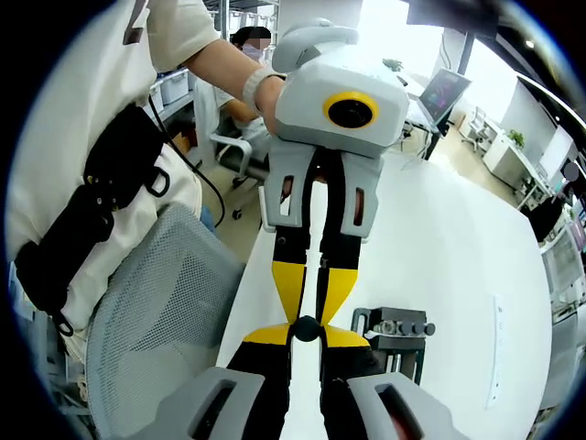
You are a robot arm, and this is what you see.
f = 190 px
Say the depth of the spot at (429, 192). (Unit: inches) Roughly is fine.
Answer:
18 inches, roughly.
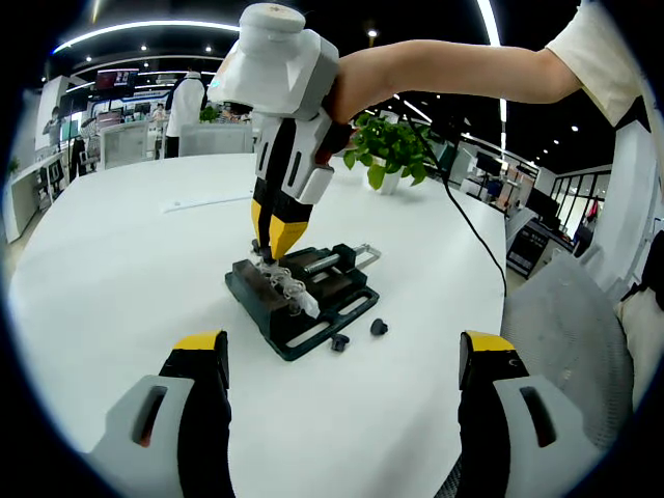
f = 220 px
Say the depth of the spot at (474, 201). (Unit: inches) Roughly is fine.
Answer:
51 inches, roughly.
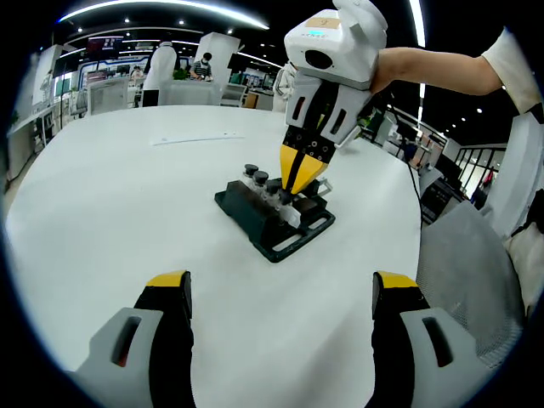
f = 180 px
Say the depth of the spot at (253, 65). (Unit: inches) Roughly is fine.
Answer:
194 inches, roughly.
